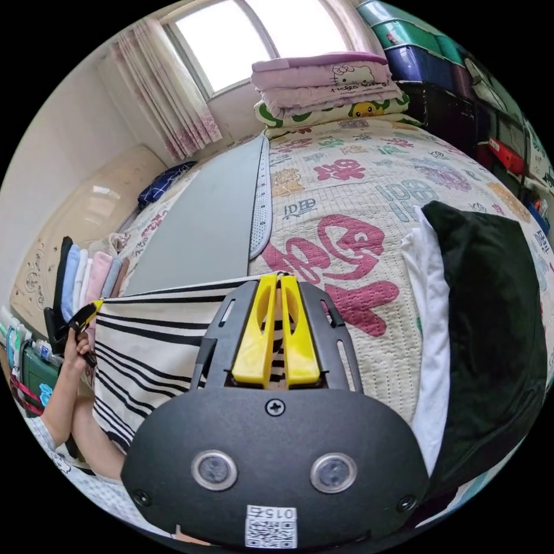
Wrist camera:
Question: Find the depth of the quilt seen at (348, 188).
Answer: 39.2 centimetres

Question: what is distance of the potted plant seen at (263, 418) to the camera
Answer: I can't spot any potted plant.

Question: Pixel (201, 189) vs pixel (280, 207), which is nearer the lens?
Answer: Pixel (280, 207)

